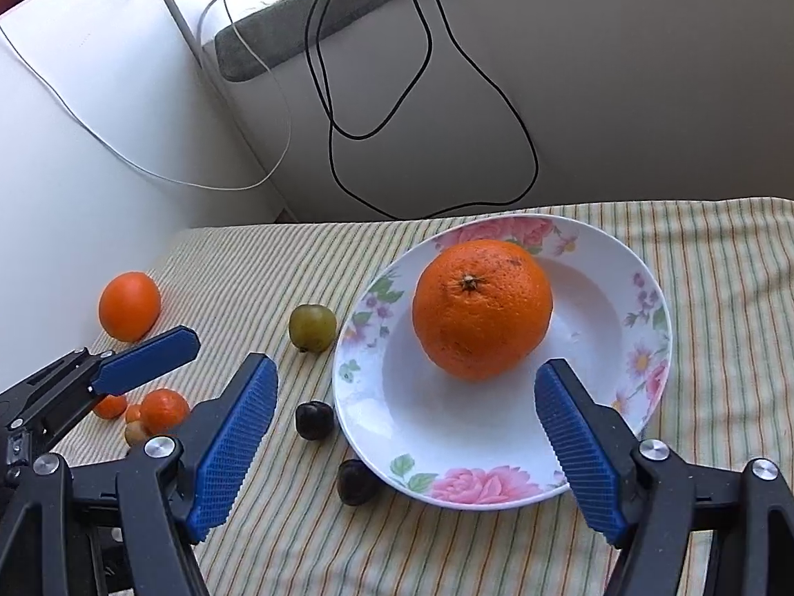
If you average the pixel positions of the small orange at [482, 303] and the green fruit at [313, 328], is the result to the left or right of the small orange at [482, 303]? Left.
If you number the objects in this photo along a horizontal line so that the small orange at [482, 303] gets a larger number than the green fruit at [313, 328], do you start counting from the left or right? Left.
